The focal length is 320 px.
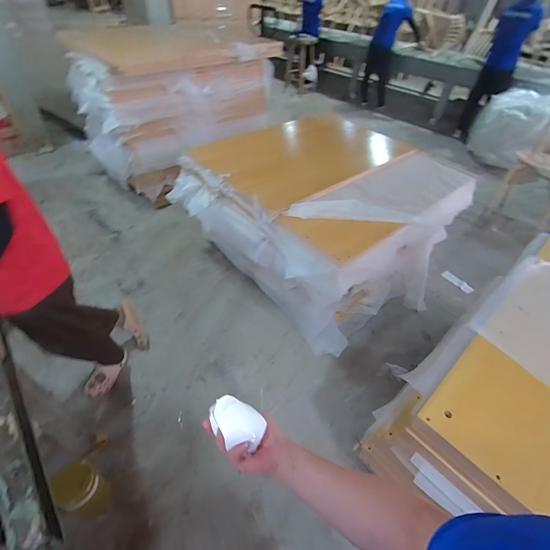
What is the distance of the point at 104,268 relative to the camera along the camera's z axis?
1892mm

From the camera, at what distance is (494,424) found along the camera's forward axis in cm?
89.2

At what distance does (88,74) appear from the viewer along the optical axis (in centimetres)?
190.0

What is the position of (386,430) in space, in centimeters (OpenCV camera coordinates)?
(37.1, 51.8, 105.3)

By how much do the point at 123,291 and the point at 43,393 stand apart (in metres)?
0.919

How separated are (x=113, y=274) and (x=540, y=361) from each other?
6.556ft

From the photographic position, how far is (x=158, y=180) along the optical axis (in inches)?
92.83

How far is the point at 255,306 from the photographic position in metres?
1.957

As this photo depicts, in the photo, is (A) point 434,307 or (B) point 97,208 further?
(B) point 97,208

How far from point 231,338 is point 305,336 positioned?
16.84 inches

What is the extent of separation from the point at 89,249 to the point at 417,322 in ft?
7.003

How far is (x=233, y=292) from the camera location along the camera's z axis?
196.7cm

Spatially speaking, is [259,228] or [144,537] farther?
[259,228]

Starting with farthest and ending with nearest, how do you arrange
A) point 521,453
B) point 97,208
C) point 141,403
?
point 97,208 > point 141,403 > point 521,453

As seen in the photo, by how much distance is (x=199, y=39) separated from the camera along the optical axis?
6.691 ft

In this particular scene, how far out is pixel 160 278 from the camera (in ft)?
6.554

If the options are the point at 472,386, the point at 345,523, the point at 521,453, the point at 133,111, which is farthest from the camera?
the point at 133,111

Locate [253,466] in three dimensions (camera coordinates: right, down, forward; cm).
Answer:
(-3.1, 28.2, 46.5)

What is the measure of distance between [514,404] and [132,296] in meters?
1.831

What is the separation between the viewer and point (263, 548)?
3.486 ft

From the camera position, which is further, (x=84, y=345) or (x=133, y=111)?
(x=133, y=111)

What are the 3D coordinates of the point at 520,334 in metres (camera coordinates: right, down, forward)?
(0.757, 0.185, 0.976)

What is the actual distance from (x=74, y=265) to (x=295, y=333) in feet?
4.973
